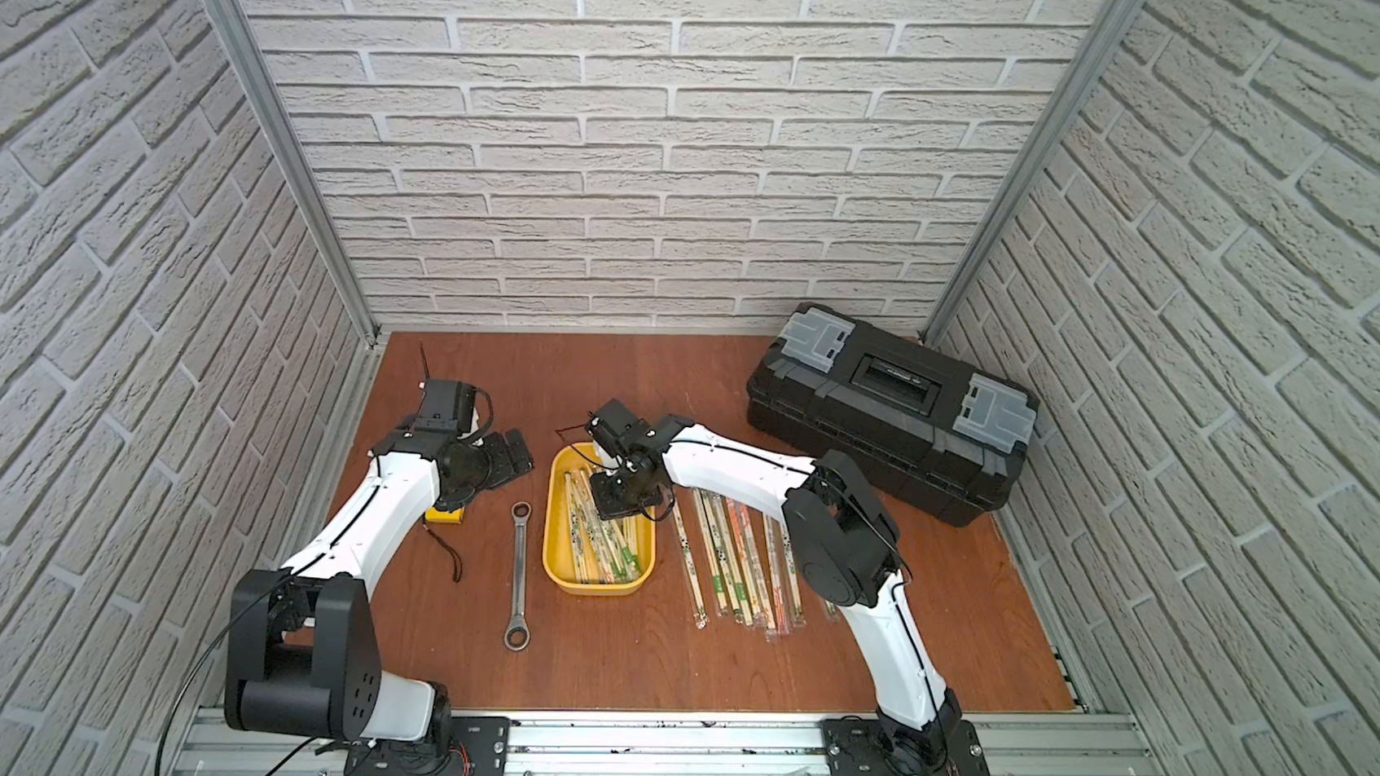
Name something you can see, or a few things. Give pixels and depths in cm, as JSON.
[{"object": "black plastic toolbox", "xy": [951, 438], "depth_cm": 86.0}]
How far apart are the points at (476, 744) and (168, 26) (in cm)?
96.2
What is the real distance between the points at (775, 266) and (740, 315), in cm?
13.3
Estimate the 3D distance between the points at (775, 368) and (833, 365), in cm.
9.1
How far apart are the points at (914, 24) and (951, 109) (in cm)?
15.9
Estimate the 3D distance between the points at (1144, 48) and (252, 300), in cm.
127.1
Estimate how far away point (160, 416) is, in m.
0.699
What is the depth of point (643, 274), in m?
1.167
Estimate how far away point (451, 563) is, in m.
0.919
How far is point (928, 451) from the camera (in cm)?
87.1
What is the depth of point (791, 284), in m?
1.186
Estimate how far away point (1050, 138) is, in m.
0.910
